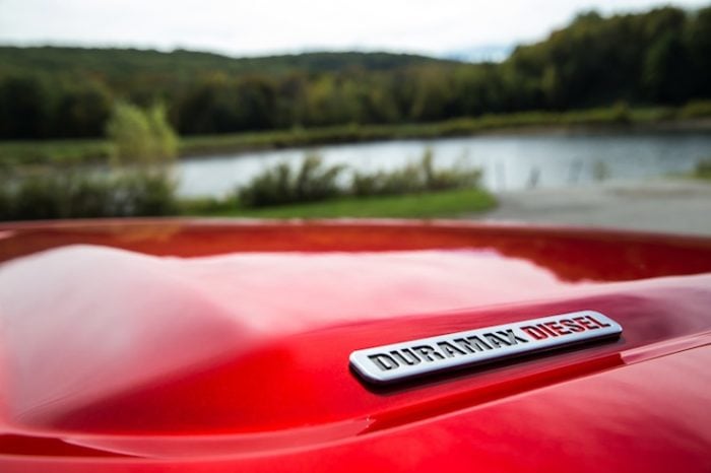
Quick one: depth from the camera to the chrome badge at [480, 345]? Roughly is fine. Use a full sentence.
The estimated depth of the chrome badge at [480, 345] from the camera is 60 centimetres.

